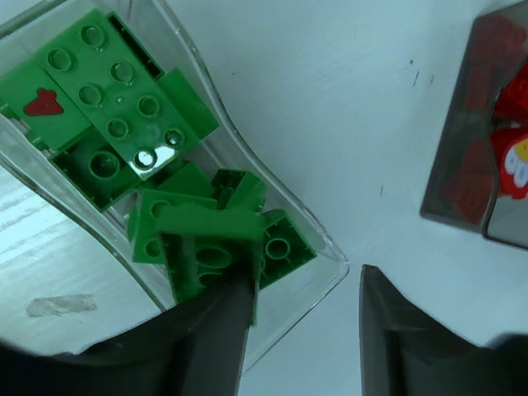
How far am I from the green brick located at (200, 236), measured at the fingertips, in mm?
40 millimetres
